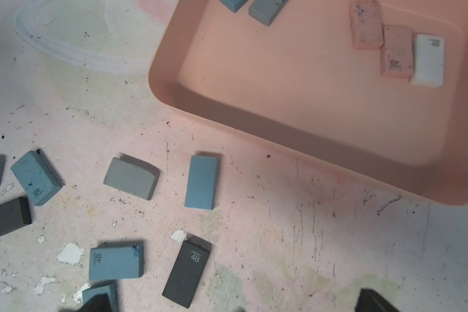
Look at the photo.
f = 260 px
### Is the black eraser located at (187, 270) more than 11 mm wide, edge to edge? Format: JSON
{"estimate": true}

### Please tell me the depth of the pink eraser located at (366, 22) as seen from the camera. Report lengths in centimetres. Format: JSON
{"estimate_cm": 25.1}

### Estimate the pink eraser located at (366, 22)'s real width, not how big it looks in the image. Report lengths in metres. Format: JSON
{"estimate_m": 0.030}

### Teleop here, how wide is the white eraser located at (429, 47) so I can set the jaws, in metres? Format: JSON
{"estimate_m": 0.028}

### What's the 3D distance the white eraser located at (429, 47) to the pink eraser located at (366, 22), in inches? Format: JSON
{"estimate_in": 2.4}

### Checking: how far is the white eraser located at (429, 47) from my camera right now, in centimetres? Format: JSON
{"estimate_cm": 24.2}

